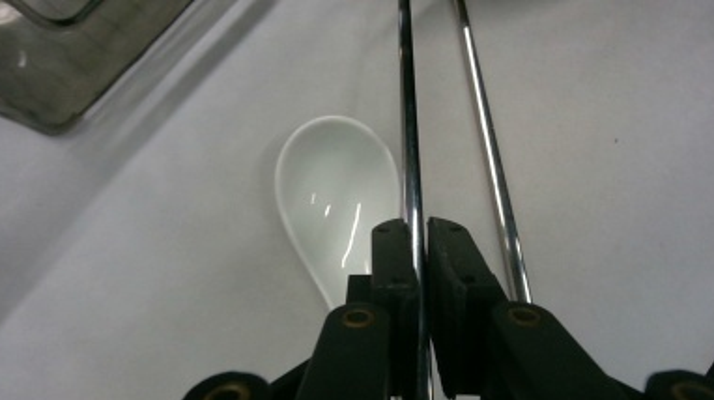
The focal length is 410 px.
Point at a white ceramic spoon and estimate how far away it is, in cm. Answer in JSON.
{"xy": [331, 187], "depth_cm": 15.2}
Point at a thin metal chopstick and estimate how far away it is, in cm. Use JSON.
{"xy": [412, 141], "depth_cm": 15.8}
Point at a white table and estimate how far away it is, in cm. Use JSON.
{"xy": [643, 187], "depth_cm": 16.0}
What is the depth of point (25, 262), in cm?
15.0
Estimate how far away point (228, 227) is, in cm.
15.4
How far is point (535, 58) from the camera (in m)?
0.17
